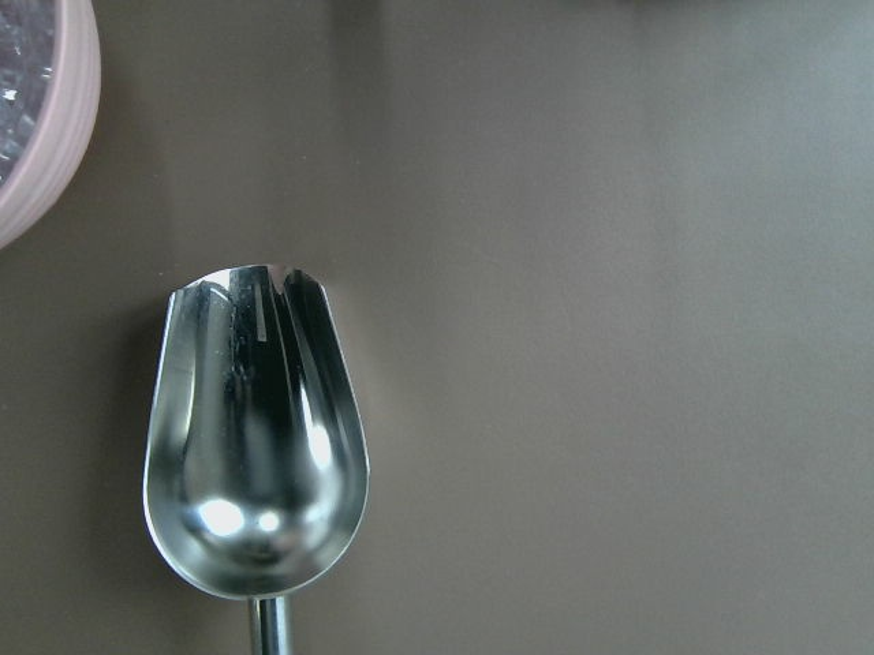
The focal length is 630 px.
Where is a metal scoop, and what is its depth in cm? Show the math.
Pixel: (256, 481)
Edge pixels: (245, 598), (275, 266)
Apparent size = √((275 − 245)² + (598 − 266)²) = 333 px
Actual size ≈ 15.2 cm
Distance from the camera = focal length × actual size ÷ apparent size = 630 × 15.2 ÷ 333 = 28.8 cm
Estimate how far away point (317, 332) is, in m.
0.30
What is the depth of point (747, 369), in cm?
32.6
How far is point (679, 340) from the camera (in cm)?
32.3
